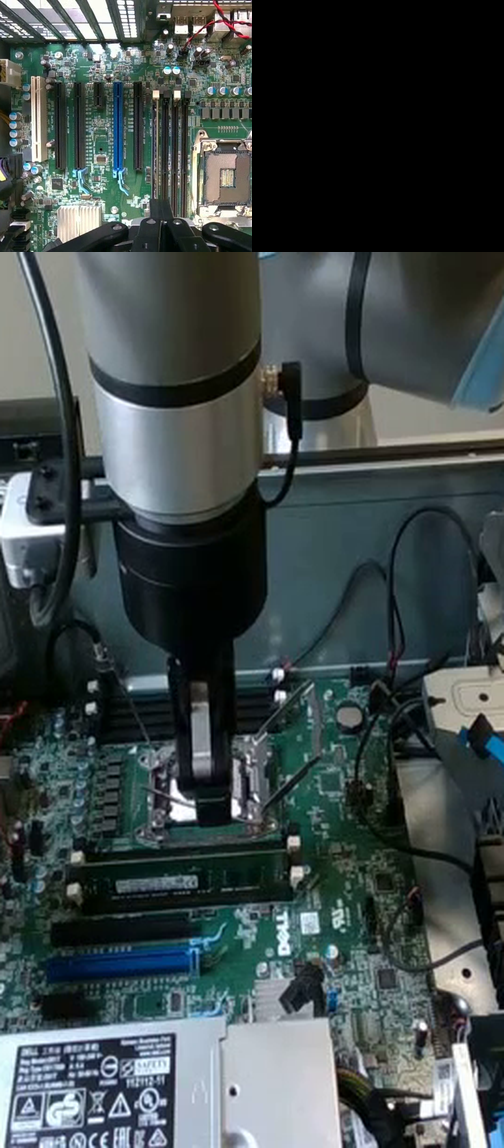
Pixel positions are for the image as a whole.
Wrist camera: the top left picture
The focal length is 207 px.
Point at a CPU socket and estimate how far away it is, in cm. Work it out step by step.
Position in the image: (227, 178)
Edges: (227, 138), (227, 222)
Apparent size = 222 - 138 = 84 px
Real size: about 8.8 cm
Depth = focal length * real size / apparent size = 207 * 8.8 / 84 = 21.7 cm
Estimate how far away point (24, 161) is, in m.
0.220
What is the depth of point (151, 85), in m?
0.220
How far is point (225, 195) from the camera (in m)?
0.221
